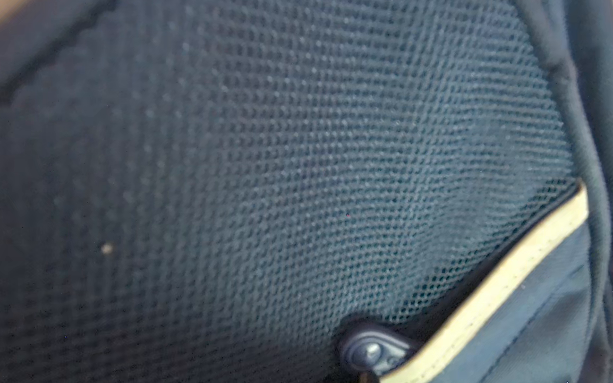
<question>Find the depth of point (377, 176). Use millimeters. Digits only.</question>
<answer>83</answer>
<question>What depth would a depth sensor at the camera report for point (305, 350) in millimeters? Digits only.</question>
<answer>90</answer>
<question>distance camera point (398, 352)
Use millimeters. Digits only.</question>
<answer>96</answer>
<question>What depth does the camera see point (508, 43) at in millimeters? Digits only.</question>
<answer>81</answer>
